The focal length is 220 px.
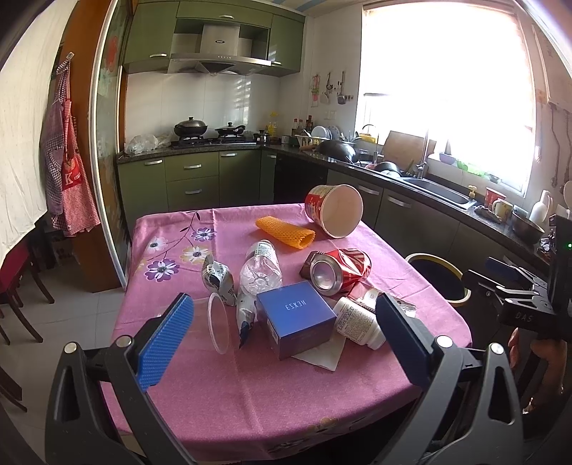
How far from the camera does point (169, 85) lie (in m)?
1.56

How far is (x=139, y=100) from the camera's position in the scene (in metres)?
1.47

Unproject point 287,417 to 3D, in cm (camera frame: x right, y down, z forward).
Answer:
(0.4, 19.6, 17.6)

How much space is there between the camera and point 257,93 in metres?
2.08

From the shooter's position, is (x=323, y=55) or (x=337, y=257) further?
(x=323, y=55)

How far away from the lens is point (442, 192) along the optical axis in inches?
40.04

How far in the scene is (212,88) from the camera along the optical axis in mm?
1808

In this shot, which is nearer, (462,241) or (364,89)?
(462,241)

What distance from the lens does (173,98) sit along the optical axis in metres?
1.65

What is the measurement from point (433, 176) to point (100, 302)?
2.32 metres

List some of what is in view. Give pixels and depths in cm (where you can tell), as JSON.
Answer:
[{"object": "clear plastic cup", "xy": [218, 322]}, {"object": "clear bottle", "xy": [260, 266]}, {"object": "crushed red can", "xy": [339, 270], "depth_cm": 31.2}, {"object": "red paper bucket", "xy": [336, 209], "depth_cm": 53.7}, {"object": "white pill bottle", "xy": [357, 322], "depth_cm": 25.9}, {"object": "blue box", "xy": [296, 318], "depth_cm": 24.5}]

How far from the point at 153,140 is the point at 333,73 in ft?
5.75

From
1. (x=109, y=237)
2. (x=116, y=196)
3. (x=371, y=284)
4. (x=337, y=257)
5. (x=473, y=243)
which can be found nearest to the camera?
(x=337, y=257)

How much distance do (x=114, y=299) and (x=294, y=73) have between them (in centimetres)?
262.8

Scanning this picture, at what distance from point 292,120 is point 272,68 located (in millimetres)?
626

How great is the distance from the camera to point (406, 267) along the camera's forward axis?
447 millimetres

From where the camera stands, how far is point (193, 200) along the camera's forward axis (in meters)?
1.75

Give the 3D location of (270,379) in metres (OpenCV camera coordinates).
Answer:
(-0.016, 0.171, 0.220)
